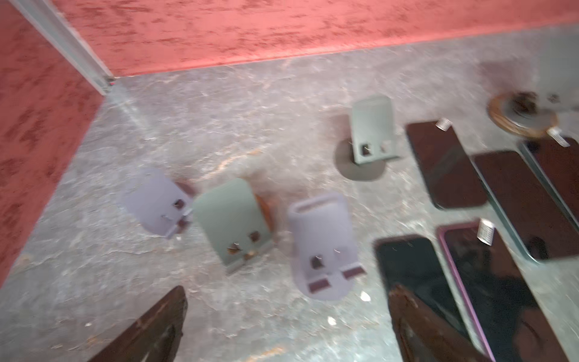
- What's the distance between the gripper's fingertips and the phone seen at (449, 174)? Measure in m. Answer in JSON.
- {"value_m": 0.33}
